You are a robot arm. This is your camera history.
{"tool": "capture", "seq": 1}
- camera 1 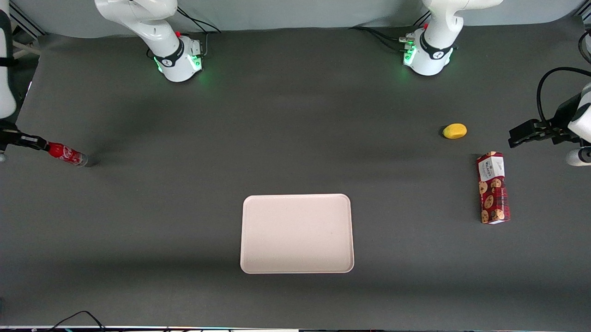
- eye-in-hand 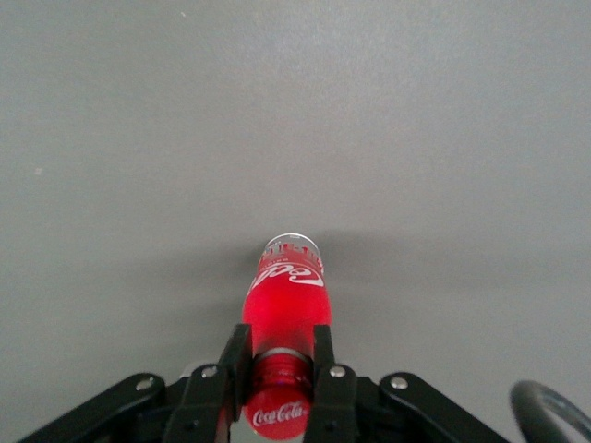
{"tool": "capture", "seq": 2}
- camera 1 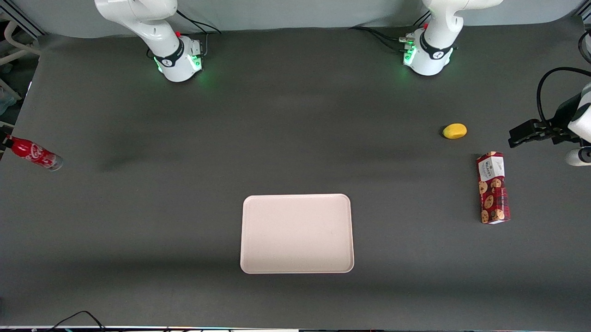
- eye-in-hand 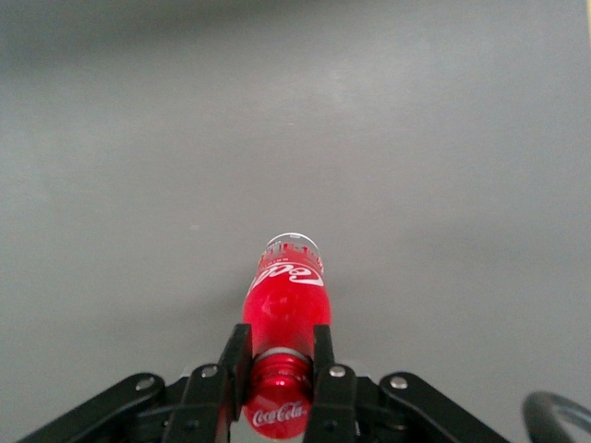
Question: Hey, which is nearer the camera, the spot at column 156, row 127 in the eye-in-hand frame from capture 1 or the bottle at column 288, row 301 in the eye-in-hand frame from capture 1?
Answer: bottle at column 288, row 301 in the eye-in-hand frame from capture 1

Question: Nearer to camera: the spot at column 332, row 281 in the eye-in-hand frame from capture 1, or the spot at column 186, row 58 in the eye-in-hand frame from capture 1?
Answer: spot at column 186, row 58 in the eye-in-hand frame from capture 1

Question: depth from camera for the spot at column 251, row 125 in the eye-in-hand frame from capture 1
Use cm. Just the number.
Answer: 31.4

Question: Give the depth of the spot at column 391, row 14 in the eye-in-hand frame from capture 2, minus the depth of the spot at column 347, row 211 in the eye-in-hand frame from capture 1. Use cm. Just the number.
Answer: 13.4

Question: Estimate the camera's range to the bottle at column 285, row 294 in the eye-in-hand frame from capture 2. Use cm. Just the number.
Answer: 17.0

